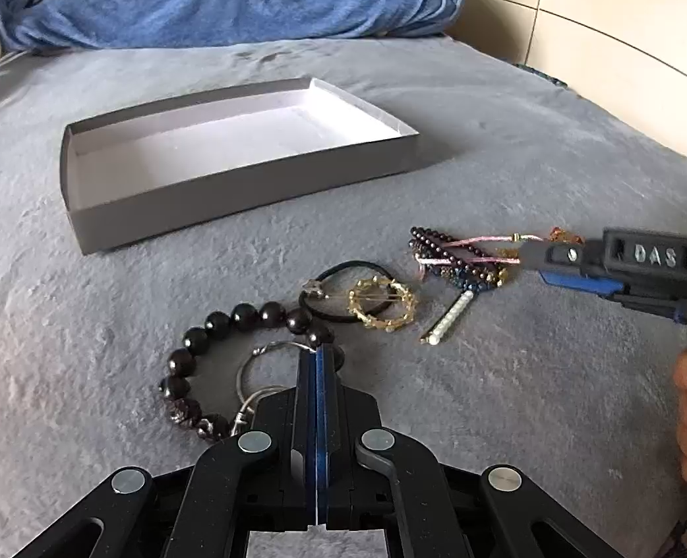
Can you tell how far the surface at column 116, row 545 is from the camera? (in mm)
It's 47 millimetres away.
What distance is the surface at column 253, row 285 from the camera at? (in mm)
Around 236 millimetres.
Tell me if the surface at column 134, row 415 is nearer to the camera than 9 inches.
Yes.
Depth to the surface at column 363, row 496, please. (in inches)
2.7 inches from the camera.
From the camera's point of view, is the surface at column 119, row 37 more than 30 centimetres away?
Yes.
